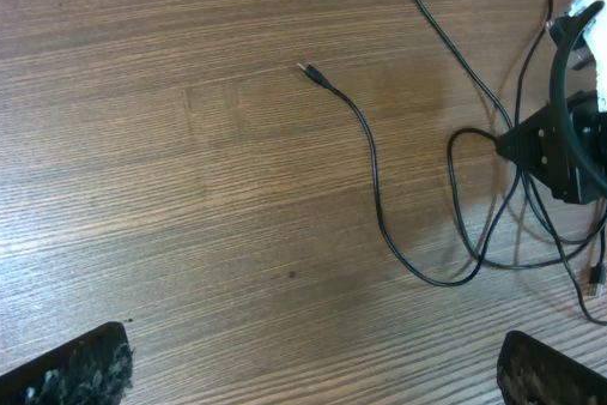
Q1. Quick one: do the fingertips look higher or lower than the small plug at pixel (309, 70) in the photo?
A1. lower

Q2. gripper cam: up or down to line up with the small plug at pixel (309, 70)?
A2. up

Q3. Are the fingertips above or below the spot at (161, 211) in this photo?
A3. below

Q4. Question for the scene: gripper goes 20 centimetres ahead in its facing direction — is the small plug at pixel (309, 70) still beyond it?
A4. yes

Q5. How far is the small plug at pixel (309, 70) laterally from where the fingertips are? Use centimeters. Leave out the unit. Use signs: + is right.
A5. -0.8

